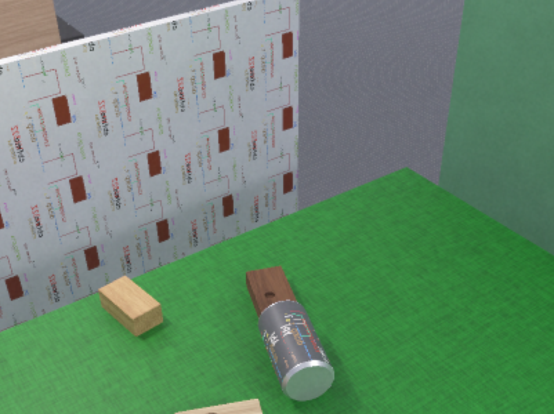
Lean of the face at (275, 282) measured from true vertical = 90 degrees
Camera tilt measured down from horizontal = 33 degrees
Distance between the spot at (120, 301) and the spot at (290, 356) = 26.7 cm
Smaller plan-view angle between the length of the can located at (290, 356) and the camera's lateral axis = 74 degrees
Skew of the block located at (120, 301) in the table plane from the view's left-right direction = 48 degrees
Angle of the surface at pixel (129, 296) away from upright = 90 degrees
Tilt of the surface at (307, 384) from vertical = 0 degrees
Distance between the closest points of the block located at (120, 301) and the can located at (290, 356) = 13.8 cm
